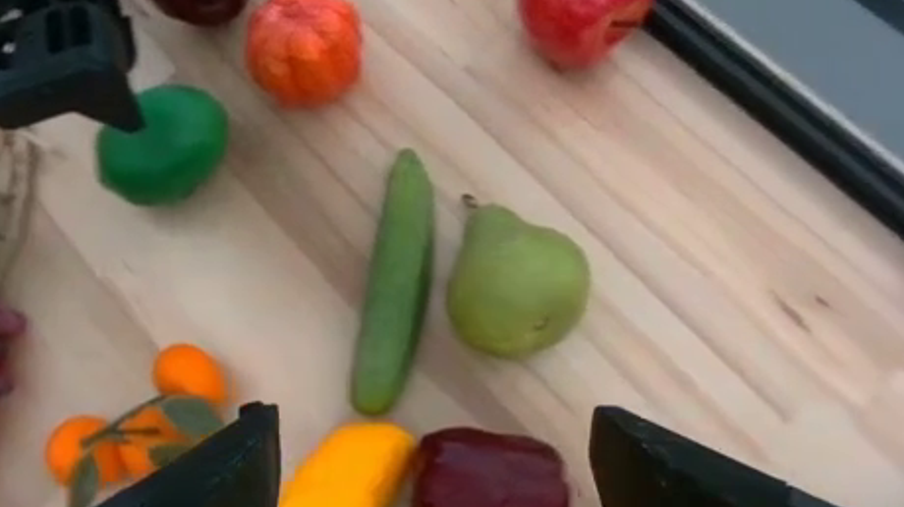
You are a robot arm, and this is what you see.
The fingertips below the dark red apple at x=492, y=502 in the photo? No.
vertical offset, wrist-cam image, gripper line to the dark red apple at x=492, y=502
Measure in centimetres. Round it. Down by 14 centimetres.
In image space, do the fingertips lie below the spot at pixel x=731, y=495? No.
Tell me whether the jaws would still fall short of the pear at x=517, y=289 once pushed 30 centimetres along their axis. No.
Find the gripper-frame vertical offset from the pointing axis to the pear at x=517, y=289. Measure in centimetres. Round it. Down by 4 centimetres.
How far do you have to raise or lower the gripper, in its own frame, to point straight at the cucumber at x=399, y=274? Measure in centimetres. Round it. Down by 5 centimetres.
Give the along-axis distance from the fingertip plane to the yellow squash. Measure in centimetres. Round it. Roughly 18 centimetres.
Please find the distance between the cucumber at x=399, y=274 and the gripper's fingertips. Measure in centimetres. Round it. Roughly 27 centimetres.
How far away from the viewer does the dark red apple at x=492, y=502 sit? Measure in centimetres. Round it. Roughly 32 centimetres.
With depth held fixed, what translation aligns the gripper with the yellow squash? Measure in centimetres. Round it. Left by 3 centimetres, down by 15 centimetres.
